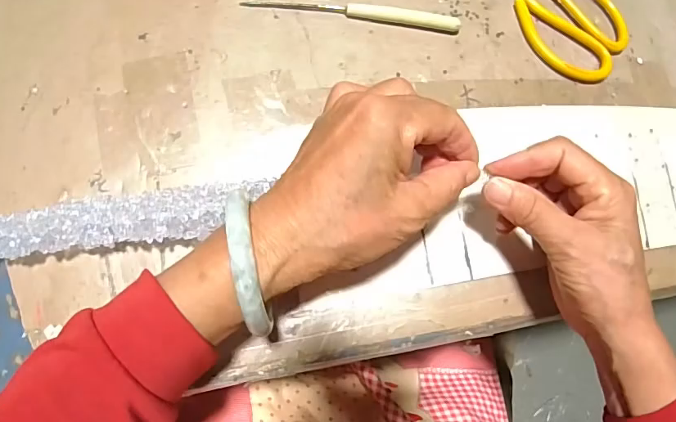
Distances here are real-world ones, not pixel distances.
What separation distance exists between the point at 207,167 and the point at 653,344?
0.930 ft

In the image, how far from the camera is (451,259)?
12.27 inches

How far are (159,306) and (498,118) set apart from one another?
0.824 feet

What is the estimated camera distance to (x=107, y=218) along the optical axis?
27.0 cm

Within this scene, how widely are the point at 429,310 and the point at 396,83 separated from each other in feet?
0.456

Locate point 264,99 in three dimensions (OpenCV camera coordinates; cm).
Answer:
(-4.8, -7.4, 32.4)

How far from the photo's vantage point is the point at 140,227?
0.273m

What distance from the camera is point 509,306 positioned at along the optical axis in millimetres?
311

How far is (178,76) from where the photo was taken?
1.054 feet

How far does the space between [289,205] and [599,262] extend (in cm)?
15.8

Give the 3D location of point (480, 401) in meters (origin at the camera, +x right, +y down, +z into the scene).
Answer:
(0.156, 0.203, 0.502)

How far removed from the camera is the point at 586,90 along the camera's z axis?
0.347 meters

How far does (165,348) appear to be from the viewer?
20.3cm

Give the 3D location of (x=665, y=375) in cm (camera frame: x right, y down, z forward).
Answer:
(18.6, 8.4, 23.0)

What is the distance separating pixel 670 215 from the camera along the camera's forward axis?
333 millimetres

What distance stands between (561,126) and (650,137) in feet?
0.287

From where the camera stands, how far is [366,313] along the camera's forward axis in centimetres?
30.0
